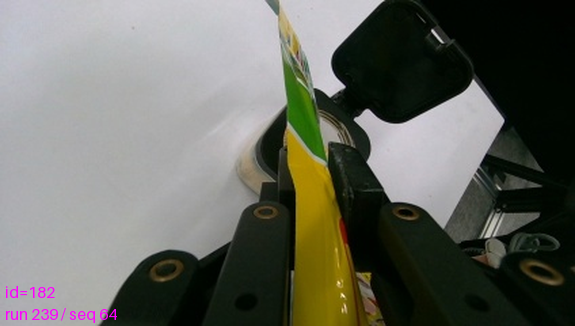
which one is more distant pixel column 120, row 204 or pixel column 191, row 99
pixel column 191, row 99
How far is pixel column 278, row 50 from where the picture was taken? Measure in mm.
308
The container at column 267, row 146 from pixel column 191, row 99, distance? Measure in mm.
109
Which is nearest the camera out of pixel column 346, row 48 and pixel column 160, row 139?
pixel column 346, row 48
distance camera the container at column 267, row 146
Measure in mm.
198
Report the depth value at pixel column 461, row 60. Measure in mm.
168
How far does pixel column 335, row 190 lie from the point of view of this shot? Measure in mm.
94
